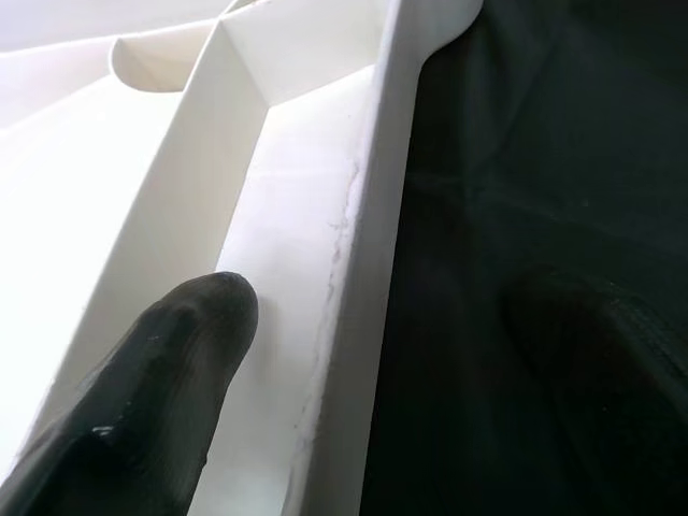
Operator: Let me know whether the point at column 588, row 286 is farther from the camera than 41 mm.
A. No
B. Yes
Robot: B. Yes
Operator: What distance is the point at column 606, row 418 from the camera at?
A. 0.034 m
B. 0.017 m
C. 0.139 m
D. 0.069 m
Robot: D. 0.069 m
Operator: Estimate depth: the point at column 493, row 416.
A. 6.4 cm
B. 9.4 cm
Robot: B. 9.4 cm
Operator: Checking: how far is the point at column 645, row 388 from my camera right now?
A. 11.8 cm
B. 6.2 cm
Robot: B. 6.2 cm
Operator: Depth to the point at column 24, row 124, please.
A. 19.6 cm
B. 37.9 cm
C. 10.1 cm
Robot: A. 19.6 cm
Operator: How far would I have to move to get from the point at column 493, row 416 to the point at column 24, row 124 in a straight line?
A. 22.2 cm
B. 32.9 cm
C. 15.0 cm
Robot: A. 22.2 cm
